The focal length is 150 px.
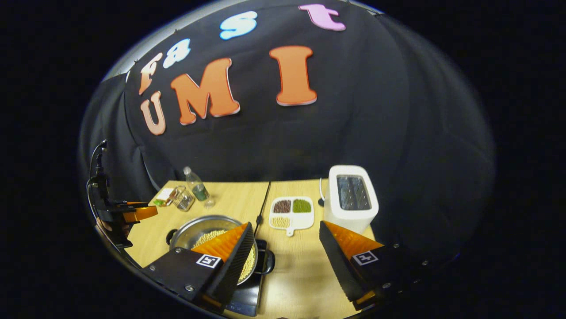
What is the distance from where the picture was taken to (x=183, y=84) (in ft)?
1.300

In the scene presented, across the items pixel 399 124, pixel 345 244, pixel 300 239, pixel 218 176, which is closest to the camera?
pixel 345 244

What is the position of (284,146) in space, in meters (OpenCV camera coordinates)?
(0.004, -0.080, 0.600)

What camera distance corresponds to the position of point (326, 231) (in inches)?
4.71

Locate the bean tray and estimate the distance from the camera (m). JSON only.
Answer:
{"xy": [292, 212], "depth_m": 0.421}

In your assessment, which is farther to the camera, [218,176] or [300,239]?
[218,176]

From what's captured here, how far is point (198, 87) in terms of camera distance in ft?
1.374

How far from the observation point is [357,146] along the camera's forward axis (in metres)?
0.564

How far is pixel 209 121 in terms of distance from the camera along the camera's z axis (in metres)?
0.527

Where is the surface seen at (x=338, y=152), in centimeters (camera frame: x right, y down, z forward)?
(24.4, -5.4, 59.8)

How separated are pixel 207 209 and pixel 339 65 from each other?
2.554ft

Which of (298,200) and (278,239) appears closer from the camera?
(278,239)

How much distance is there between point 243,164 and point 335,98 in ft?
1.767

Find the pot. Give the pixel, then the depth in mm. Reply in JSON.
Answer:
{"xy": [194, 228], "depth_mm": 305}

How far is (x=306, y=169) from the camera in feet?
2.228

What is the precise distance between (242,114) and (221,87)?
0.159 metres

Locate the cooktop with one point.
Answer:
(247, 301)

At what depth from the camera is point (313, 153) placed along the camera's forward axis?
24.26 inches

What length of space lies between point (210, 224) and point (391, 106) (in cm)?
81.9

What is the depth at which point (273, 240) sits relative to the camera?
33.6cm
